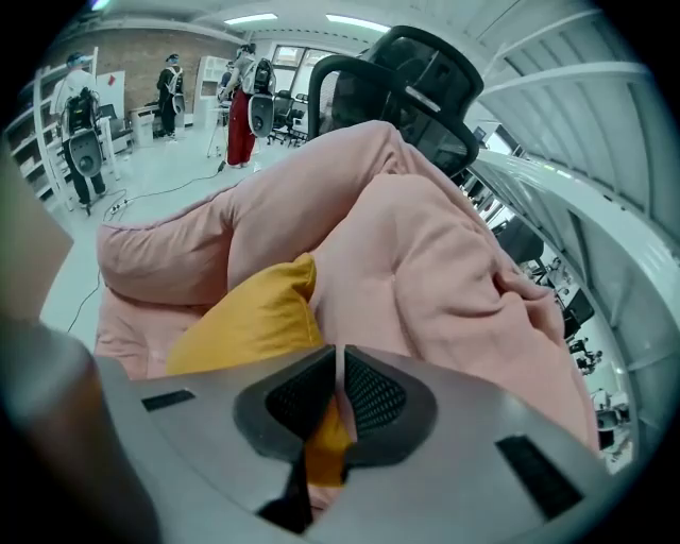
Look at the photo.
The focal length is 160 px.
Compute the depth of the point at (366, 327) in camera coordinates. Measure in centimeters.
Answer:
12
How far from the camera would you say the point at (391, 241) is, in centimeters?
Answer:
12
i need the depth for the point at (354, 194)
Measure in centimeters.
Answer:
19
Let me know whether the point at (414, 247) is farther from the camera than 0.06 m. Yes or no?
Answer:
Yes
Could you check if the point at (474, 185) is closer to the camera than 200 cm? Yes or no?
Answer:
No
